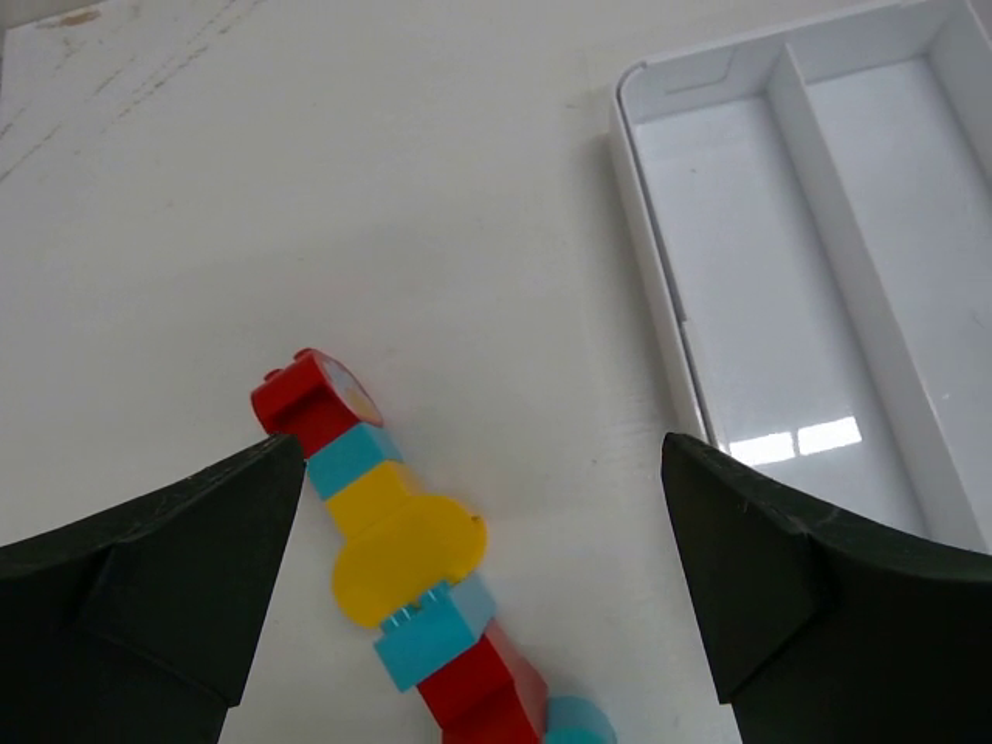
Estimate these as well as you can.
Along the tool axis, the small red lego @ (312, 399) sits beyond the tool tip by 7 cm.
The straight-line distance between the gripper tips and the white tray @ (803, 166) is 23 cm.
With respect to the fingers, the small red lego @ (312, 399) is located on the left.
